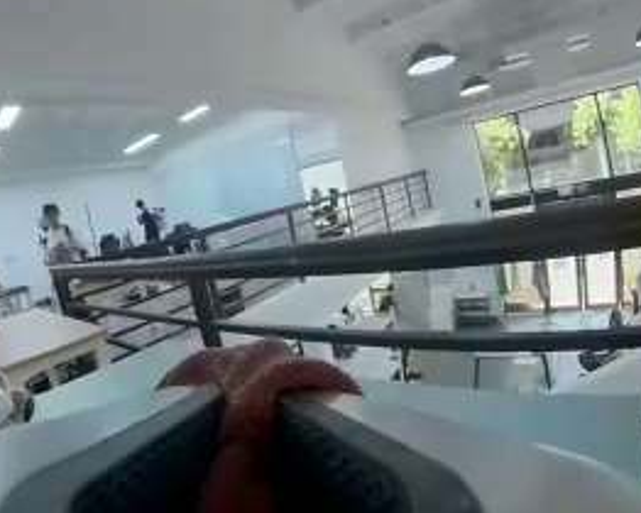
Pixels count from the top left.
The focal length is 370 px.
Q1. How far back from the lens is the black railing at pixel <568, 221>? (in meters)
A1. Approximately 0.58 metres

Q2. Compare the surface at <270, 138> with the surface at <578, 287>: which one is closer to the camera?
A2. The surface at <270, 138>

Q3. What depth would a depth sensor at the camera report for the surface at <444, 13>? (in meters)
A3. Approximately 4.98 metres

Q4. Which lies at the greater depth: the surface at <529, 294> or the surface at <578, 62>?
A4. The surface at <529, 294>

Q5. what is distance of the surface at <515, 15> to the camera
(in meters)
A5. Approximately 5.16 metres

Q6. Q: distance between the black railing at pixel <568, 221> and the surface at <578, 287>? (in meters)
A6. Approximately 7.80 metres

Q7. distance camera the surface at <463, 40>
(in meters)
A7. Approximately 5.87 metres

Q8. How far would I have to move to get from the surface at <270, 138> to the surface at <515, 15> in a straight line? (in meters)
A8. Approximately 4.61 metres

